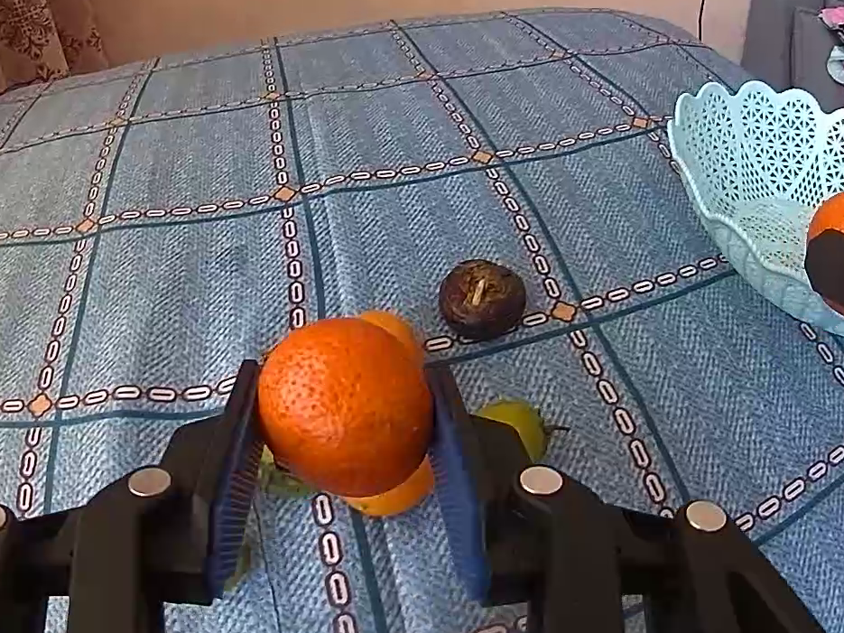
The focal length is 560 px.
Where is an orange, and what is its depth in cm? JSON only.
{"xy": [344, 398], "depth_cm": 9.6}
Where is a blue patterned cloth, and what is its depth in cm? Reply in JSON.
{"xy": [68, 276], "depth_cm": 29.2}
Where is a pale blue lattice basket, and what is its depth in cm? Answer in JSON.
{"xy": [760, 153], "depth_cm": 28.9}
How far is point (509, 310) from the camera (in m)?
0.235
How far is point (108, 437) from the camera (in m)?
0.210
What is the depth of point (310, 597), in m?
0.165
